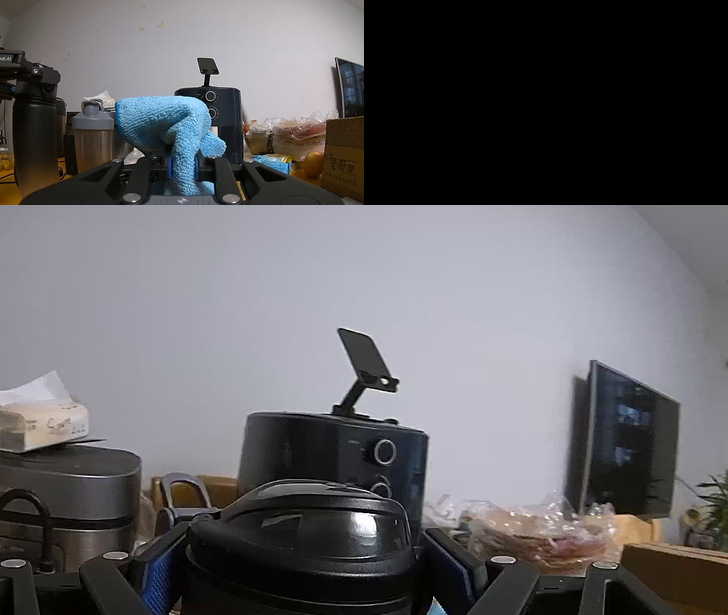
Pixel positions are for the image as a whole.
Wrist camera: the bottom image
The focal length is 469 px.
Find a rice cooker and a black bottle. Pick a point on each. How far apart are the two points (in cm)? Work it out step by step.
Rice cooker: pixel (91, 488), depth ≈ 39.1 cm
Black bottle: pixel (296, 587), depth ≈ 9.8 cm
Offset in the image plane ≈ 19.7 cm
Depth offset = 39.1 - 9.8 = 29.3 cm
Straight-line distance = sqrt(offset in the image plane^2 + depth offset^2) = sqrt(19.7^2 + 29.3^2) = 35.3 cm
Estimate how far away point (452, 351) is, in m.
1.236
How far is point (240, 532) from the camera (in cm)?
10.8
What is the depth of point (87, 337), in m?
0.852
